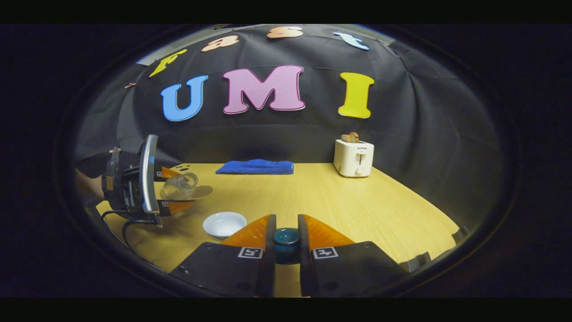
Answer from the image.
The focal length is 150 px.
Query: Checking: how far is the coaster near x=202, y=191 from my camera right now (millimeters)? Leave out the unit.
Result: 457
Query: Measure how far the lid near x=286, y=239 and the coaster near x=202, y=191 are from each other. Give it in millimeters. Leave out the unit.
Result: 482
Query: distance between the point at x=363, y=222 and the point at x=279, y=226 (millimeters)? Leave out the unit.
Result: 197
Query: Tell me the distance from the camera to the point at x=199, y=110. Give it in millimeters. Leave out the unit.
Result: 608
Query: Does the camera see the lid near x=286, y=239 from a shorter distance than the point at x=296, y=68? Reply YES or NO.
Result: YES
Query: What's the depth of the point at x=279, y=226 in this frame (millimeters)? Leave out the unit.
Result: 295
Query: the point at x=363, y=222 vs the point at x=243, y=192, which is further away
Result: point at x=243, y=192
